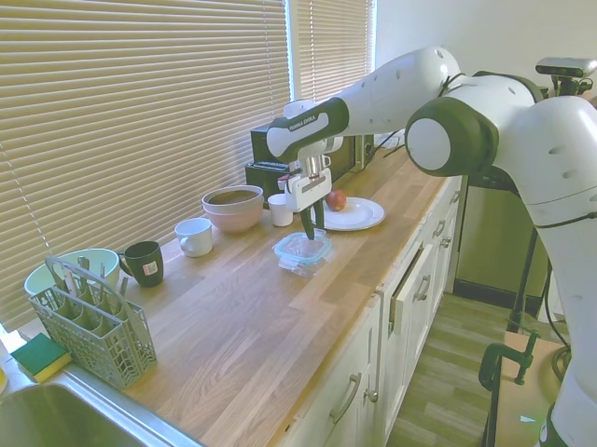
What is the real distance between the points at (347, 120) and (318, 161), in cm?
28.3
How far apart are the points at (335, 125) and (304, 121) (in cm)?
7.8
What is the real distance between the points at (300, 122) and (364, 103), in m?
0.142
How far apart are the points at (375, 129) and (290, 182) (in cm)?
29.6
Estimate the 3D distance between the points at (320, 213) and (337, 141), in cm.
23.9
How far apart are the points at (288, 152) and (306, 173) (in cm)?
15.1
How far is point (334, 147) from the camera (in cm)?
83.1
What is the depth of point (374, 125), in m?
0.623
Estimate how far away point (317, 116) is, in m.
0.668
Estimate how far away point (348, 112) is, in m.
0.628
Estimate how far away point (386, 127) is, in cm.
61.8
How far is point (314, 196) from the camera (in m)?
0.954
